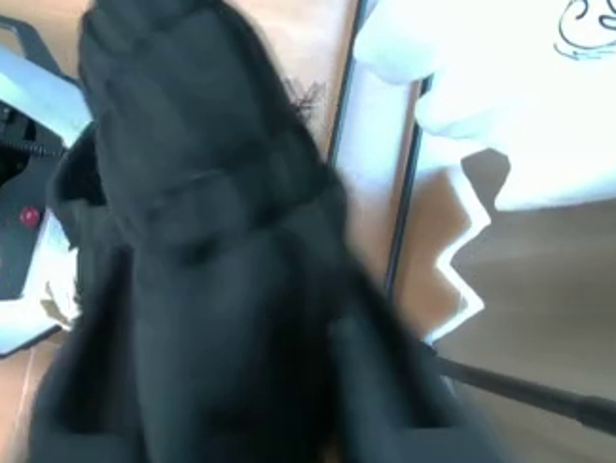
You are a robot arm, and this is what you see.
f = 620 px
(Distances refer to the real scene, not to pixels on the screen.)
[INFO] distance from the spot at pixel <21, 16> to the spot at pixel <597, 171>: 102.3 cm.
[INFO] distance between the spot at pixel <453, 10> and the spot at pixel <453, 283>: 69.0 cm.
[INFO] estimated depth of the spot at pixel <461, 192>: 136.1 cm.
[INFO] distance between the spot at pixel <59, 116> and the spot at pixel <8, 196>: 14.9 cm.
